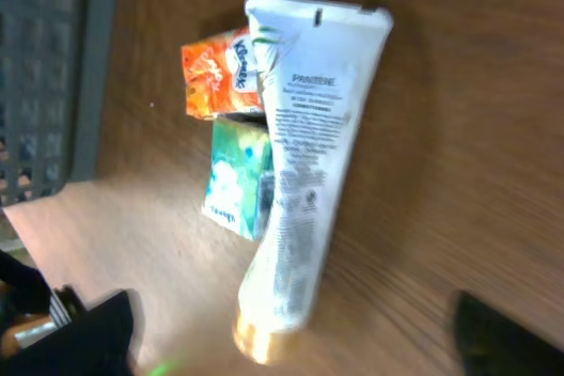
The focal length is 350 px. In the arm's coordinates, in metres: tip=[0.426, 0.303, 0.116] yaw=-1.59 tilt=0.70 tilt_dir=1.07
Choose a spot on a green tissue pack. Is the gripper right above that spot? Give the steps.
Green tissue pack: pixel (238, 201)
Where the gripper would land: (419, 225)
Offset right in the image ≈ -0.107 m
Offset up in the image ≈ 0.006 m
Image right, in the arm's axes = (cos(yaw), sin(yaw)) = (cos(-1.59), sin(-1.59)) = (-0.019, -1.000)
Image up, in the arm's axes = (-sin(yaw), cos(yaw)) = (1.000, -0.019)
Move = offset right * image right + offset up * image up = -0.107 * (-0.019, -1.000) + 0.006 * (1.000, -0.019) = (0.008, 0.107) m
New position = tip + move = (0.426, 0.303) + (0.008, 0.107) = (0.434, 0.410) m
Length of the move = sqrt(0.008^2 + 0.107^2) = 0.107 m
Lined up (within 0.02 m)? 0.107 >= 0.02, so no
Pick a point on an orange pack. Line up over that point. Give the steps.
Orange pack: pixel (219, 65)
Where the gripper would land: (419, 225)
Offset right in the image ≈ -0.128 m
Offset up in the image ≈ 0.096 m
Image right, in the arm's axes = (cos(yaw), sin(yaw)) = (cos(-1.59), sin(-1.59)) = (-0.019, -1.000)
Image up, in the arm's axes = (-sin(yaw), cos(yaw)) = (1.000, -0.019)
Move = offset right * image right + offset up * image up = -0.128 * (-0.019, -1.000) + 0.096 * (1.000, -0.019) = (0.098, 0.126) m
New position = tip + move = (0.426, 0.303) + (0.098, 0.126) = (0.524, 0.429) m
Length of the move = sqrt(0.098^2 + 0.126^2) = 0.160 m
Lined up already (within 0.02 m)? 0.160 >= 0.02, so no
